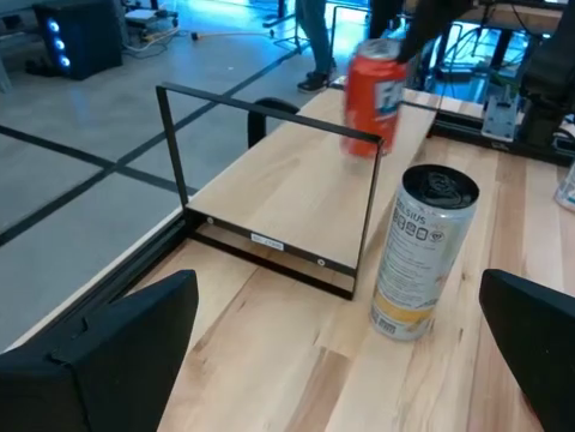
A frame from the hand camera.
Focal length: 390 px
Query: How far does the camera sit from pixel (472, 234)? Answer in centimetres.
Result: approximately 47.5 cm
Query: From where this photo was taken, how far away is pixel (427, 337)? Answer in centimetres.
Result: approximately 35.6 cm
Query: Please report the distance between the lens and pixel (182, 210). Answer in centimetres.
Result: approximately 44.7 cm
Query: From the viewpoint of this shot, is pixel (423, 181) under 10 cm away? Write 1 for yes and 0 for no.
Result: 0
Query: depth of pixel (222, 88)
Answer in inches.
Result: approximately 115.0 in
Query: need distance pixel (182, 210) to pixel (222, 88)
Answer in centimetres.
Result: approximately 267.4 cm
